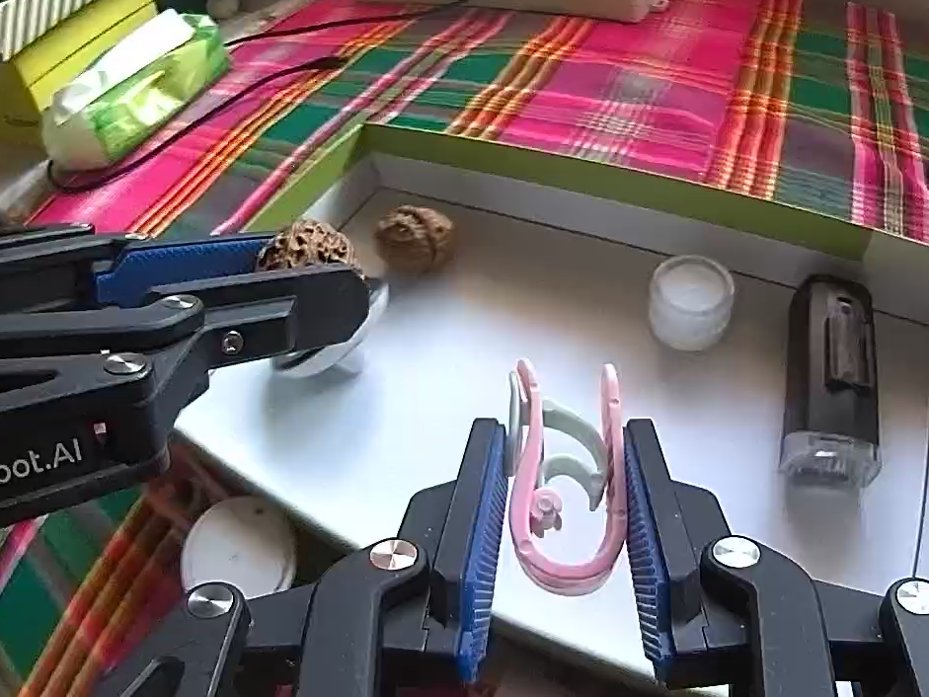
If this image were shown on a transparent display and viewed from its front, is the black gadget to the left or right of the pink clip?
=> right
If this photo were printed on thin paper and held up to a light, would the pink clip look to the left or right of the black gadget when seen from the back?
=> right
